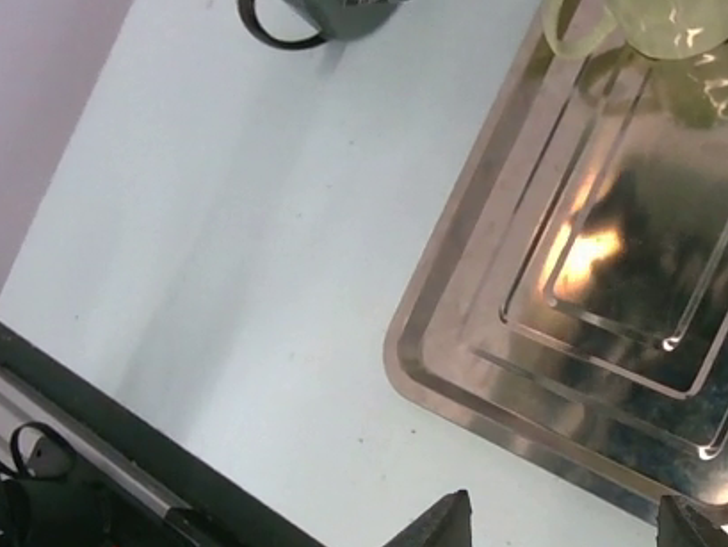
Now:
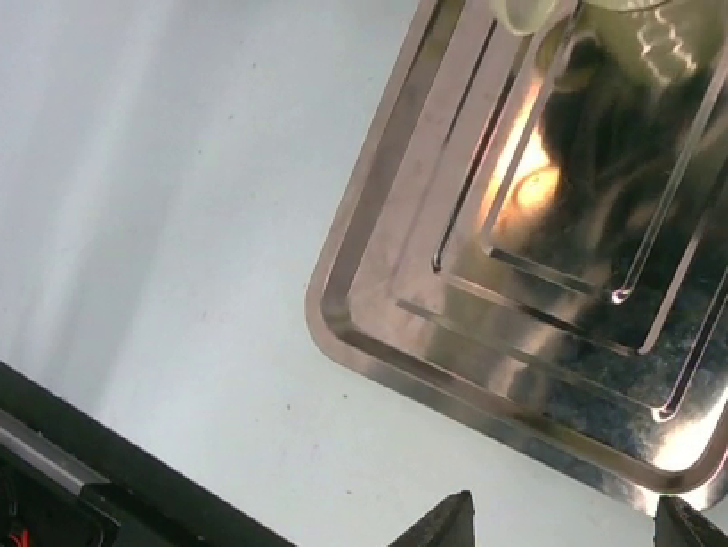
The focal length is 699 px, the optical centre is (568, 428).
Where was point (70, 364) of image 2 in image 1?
[167, 399]
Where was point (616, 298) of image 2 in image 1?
[667, 345]
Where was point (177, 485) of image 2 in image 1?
[253, 511]
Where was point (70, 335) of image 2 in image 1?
[170, 374]
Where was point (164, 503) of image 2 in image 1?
[240, 527]
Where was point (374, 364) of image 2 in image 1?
[443, 402]
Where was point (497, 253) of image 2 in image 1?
[560, 305]
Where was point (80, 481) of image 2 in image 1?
[167, 505]
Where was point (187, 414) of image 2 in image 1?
[268, 445]
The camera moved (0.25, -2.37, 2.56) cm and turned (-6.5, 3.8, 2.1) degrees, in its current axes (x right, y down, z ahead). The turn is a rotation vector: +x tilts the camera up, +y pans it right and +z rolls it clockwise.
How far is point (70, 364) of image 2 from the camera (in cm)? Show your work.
Same point in image 1: (167, 399)
Lens distortion: too large to triangulate
Depth by eye ≈ 46.7 cm
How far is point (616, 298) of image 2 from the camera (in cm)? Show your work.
Same point in image 1: (667, 345)
Lens distortion: small
Without the rotation = (667, 345) rotated by (6.5, -3.8, -2.1) degrees = (617, 261)
Disparity in y = 261 − 298 = -37 px
Pixels from centre = 261 − 428 = -167 px
Depth = (focal length × move down − pixels from centre × move ahead) / disparity = (699 × (-2.37) − (-167) × 2.56) / (-37) = (-1656.63 − (-427.52)) / (-37) = -1229.11 / (-37) = 33.2 cm
